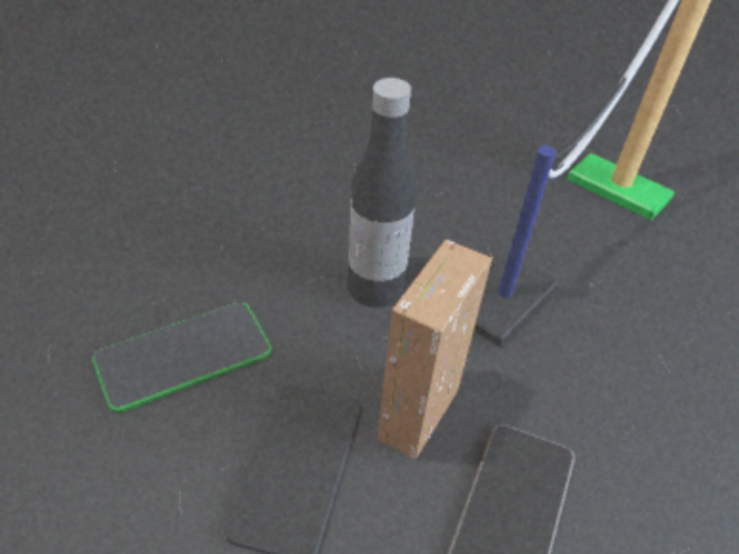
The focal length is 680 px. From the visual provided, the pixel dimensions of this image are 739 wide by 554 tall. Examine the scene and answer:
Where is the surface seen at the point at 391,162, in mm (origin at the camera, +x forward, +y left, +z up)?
(599, -18, 97)

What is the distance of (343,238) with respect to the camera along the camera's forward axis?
784mm

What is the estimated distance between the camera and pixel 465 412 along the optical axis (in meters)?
0.626

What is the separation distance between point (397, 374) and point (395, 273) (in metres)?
0.180

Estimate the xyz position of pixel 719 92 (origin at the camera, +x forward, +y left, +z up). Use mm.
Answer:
(1043, -506, 265)

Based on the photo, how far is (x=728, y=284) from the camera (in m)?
0.762

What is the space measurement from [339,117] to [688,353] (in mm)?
535

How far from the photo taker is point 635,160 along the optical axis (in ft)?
2.702

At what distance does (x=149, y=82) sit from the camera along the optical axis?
998 mm

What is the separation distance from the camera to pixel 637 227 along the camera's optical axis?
2.697ft

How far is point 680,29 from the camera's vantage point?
2.352 feet

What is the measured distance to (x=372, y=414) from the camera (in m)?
0.619

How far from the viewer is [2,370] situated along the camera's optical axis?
0.631m

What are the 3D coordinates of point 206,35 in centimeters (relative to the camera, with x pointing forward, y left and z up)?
(110.1, 25.7, 37.7)
